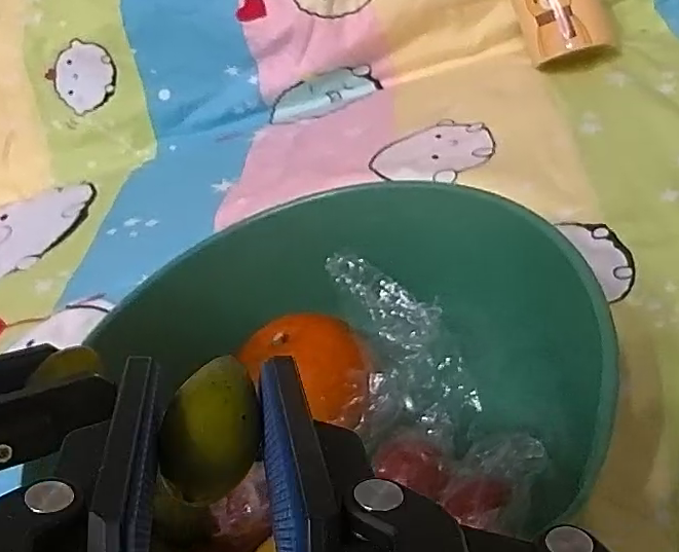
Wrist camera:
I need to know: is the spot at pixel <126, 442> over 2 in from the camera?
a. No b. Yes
b.
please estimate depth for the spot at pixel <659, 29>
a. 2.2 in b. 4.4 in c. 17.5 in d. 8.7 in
c.
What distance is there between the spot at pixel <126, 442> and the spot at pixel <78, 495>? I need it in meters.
0.015 m.
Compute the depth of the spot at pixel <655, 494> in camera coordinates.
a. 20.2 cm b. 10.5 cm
a.
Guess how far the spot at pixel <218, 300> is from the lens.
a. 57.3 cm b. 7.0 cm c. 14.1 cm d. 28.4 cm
d.
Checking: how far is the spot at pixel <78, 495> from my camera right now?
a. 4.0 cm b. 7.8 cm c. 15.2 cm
b.
